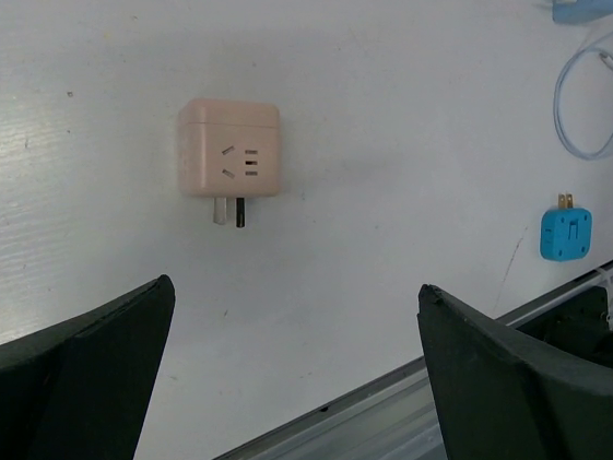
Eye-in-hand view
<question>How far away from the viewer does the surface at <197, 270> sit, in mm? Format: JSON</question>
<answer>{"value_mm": 310}</answer>
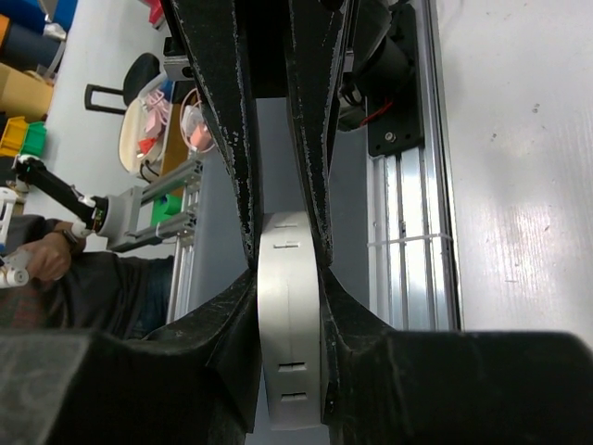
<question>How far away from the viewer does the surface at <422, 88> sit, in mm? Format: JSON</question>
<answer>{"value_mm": 419}</answer>
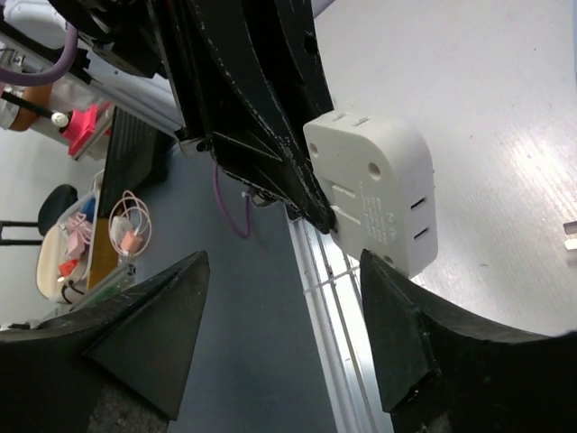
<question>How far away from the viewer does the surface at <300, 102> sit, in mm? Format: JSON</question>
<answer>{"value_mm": 164}</answer>
